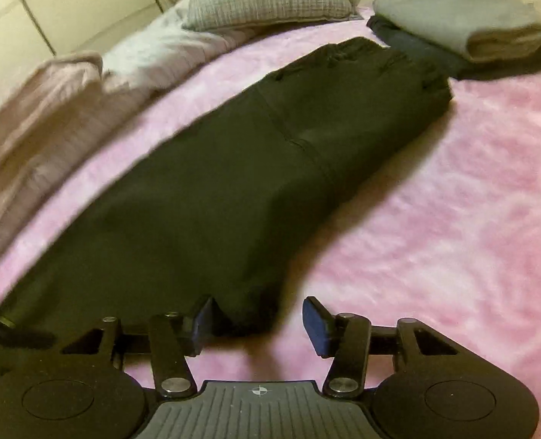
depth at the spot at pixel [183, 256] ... 0.198m
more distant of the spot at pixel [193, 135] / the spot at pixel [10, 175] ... the spot at pixel [10, 175]
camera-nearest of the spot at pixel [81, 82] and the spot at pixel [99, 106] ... the spot at pixel [81, 82]
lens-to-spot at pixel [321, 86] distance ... 0.267m
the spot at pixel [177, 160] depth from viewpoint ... 0.261m
